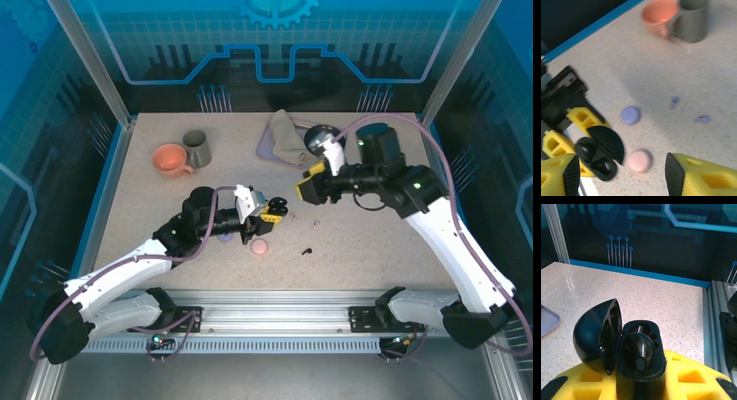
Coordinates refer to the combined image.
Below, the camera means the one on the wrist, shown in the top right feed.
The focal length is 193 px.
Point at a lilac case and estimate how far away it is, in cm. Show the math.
Pixel: (630, 114)
Opposite edges: (620, 115), (640, 115)
Apparent size = 640 - 620 = 20 px
Physical size ≈ 5.1 cm
Distance from the camera = focal length × physical size / apparent size = 193 × 5.1 / 20 = 49.2 cm
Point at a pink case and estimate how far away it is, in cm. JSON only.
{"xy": [638, 160], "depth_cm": 41.6}
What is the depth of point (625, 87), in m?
0.56
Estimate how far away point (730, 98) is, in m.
0.45
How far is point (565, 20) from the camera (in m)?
0.73
